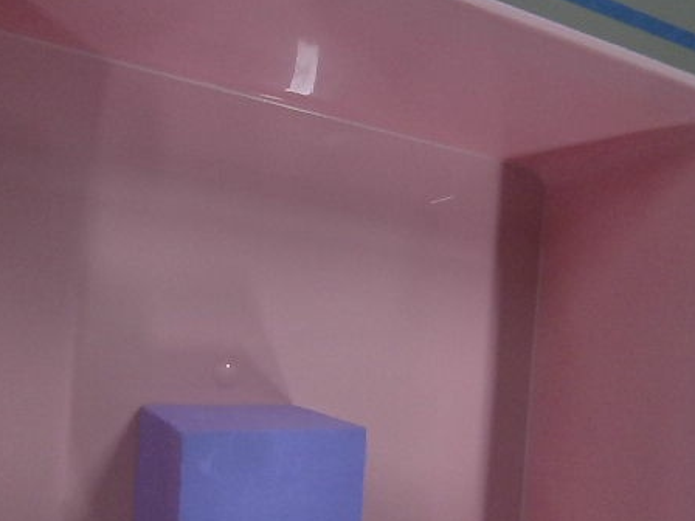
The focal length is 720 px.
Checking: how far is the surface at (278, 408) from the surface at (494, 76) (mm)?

145

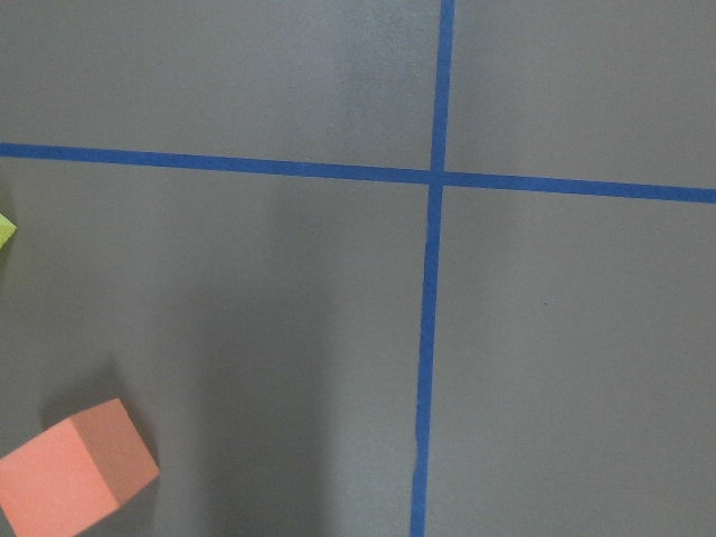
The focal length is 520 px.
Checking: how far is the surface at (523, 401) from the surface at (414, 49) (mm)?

264

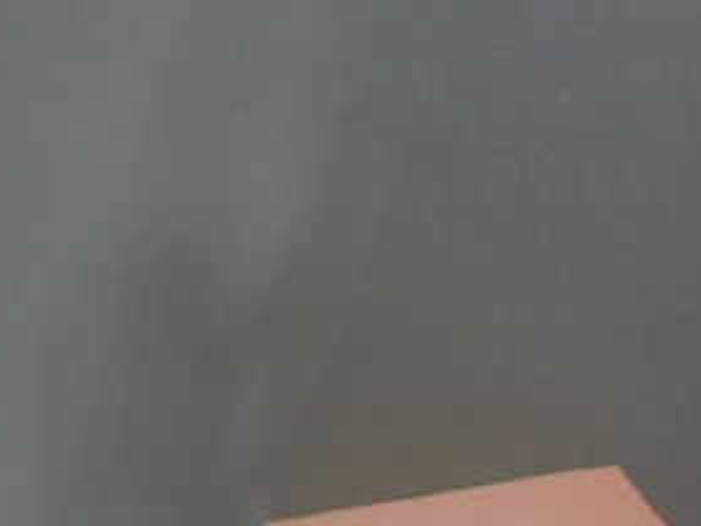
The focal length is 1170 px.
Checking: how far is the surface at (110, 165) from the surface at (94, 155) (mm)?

3

